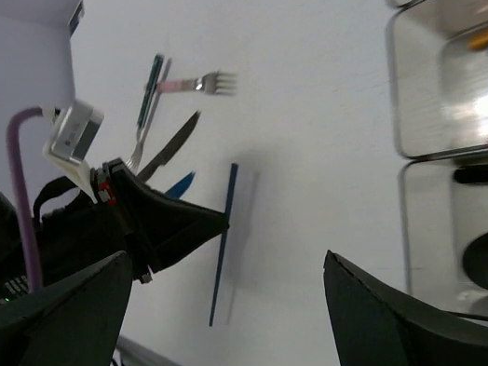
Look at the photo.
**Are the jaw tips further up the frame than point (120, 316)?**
yes

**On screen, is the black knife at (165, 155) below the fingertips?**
no

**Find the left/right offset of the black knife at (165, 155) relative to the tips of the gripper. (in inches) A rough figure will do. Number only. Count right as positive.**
-4

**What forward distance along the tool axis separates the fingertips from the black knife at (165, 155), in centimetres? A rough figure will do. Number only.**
31

